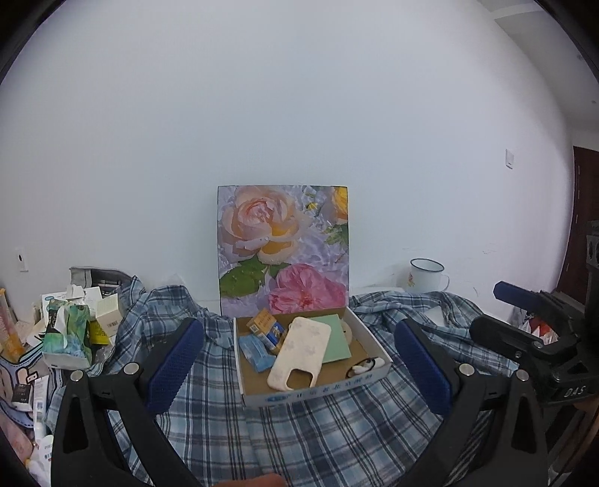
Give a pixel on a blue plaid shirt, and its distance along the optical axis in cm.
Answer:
(299, 430), 24.4 cm

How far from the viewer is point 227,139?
1.549 feet

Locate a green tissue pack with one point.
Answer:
(67, 337)

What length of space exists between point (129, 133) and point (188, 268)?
0.388 metres

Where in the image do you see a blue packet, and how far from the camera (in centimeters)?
[257, 352], 35.4 centimeters

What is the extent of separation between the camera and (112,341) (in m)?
0.314

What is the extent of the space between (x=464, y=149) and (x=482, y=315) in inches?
33.30

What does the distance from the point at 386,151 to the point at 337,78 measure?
24.9 cm

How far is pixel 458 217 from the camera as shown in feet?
2.297

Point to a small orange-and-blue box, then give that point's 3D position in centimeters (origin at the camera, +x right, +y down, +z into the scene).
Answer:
[268,330], at (-5.3, 13.1, 37.4)

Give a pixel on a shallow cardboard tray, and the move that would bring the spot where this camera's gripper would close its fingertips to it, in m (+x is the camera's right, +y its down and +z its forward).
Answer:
[314,392], offset (0.022, 0.166, 0.159)

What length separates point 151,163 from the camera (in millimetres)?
439

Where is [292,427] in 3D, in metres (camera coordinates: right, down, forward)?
(-0.009, 0.239, 0.249)

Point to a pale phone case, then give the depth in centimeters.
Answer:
(299, 354), 35.1 centimeters

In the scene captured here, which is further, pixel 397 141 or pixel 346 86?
pixel 397 141

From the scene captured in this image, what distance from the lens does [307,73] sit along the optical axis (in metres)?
0.463

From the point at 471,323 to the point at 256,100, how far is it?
57.8cm

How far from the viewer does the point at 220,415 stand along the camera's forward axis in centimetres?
25.8

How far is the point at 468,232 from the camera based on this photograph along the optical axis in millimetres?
732

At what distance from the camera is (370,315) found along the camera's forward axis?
492 millimetres

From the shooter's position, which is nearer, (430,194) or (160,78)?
(160,78)

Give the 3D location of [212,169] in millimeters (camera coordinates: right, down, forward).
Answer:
(-201, -193, 484)
